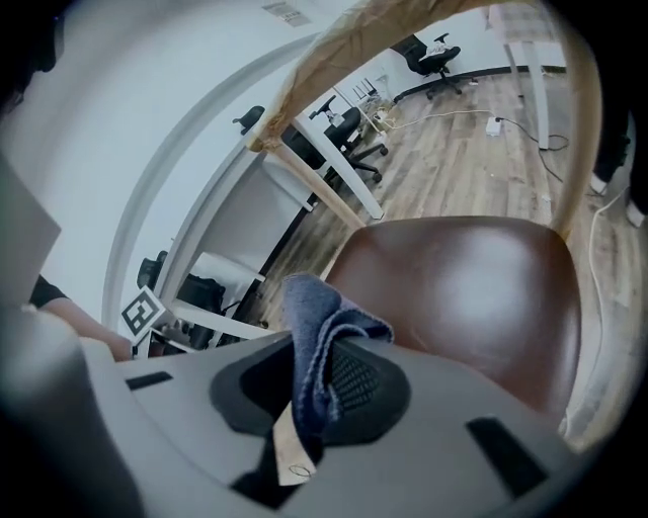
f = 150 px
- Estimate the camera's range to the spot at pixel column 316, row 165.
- The camera is 111.6 cm from the spot at pixel column 316, row 165.
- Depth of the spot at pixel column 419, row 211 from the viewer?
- It's roughly 66.6 cm from the lens.
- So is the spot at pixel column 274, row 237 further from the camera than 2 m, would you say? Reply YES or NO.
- NO.
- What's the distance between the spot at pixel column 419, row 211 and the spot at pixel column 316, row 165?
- About 85.9 cm, straight-line.
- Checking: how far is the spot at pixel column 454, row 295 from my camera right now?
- Approximately 13.7 cm.
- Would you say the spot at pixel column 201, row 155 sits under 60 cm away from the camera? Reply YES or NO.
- NO.
